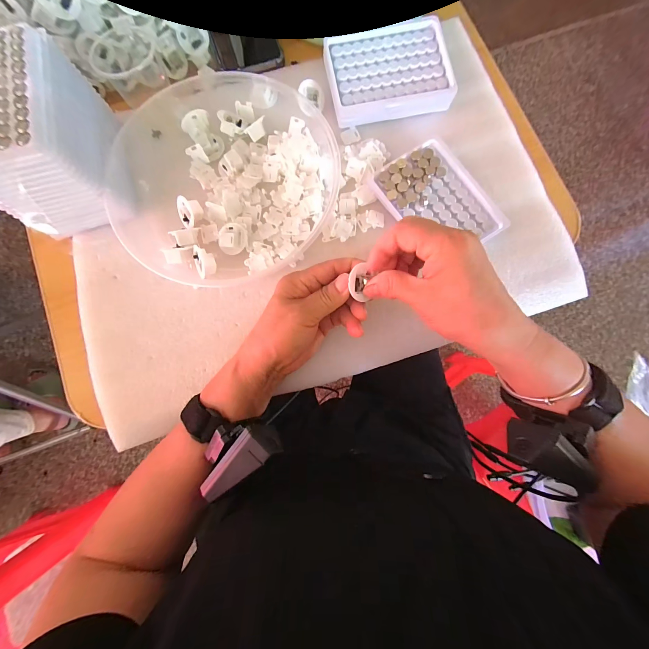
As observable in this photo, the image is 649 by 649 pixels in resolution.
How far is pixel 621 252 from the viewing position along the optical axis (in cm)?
105.4

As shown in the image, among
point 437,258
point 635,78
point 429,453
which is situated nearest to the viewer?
point 437,258

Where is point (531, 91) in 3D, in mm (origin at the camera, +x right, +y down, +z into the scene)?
(874, -982, 1180)

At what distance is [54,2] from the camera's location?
25.3 centimetres

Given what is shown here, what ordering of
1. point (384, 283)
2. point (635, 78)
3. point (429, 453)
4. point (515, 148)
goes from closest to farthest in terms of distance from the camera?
1. point (384, 283)
2. point (515, 148)
3. point (429, 453)
4. point (635, 78)

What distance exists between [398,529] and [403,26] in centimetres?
60.5

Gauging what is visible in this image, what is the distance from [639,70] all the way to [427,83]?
1755mm

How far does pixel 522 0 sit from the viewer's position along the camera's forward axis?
127.1 cm

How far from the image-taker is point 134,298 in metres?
0.298

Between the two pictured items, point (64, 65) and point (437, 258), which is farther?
point (64, 65)

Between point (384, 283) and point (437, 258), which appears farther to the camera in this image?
point (384, 283)

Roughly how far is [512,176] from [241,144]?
0.308m

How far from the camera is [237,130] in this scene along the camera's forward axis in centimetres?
31.1

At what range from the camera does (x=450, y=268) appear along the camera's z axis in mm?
188

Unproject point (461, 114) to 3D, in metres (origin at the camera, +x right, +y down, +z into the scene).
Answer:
(0.162, -0.248, 0.331)

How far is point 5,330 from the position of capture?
39.08 inches

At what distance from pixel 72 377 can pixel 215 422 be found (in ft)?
0.647

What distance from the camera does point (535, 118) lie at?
1156 mm

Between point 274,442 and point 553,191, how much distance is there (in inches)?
16.15

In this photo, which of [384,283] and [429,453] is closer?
[384,283]

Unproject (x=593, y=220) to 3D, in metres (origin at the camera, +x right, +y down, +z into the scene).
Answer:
(1.034, -0.398, 1.075)

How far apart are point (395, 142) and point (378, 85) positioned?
60mm

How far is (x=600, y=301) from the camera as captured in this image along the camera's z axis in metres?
1.024
